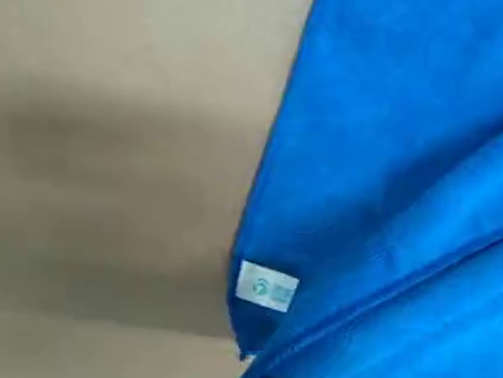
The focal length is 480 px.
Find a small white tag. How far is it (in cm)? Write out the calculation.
Pixel: (263, 287)
Opposite edges: (260, 304), (271, 270)
Size in the image = sqrt((271 - 260)^2 + (304 - 270)^2) = 36 px
Real size ≈ 2.1 cm
Distance = focal length * real size / size in the image = 480 * 2.1 / 36 = 28.0 cm
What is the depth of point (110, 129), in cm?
22.7
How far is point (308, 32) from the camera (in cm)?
22.0
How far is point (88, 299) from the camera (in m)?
0.262
